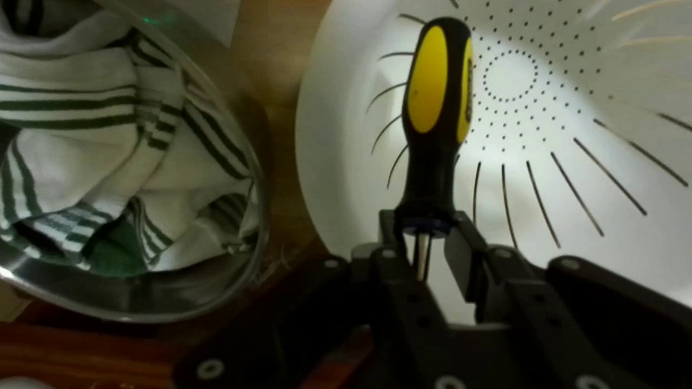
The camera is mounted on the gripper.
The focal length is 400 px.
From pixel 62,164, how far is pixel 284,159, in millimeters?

162 mm

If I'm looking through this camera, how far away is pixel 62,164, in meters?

0.258 m

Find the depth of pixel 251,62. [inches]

12.2 in

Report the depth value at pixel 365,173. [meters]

0.247 m

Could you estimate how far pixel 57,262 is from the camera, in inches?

11.0 in

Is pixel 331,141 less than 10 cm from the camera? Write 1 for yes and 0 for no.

0

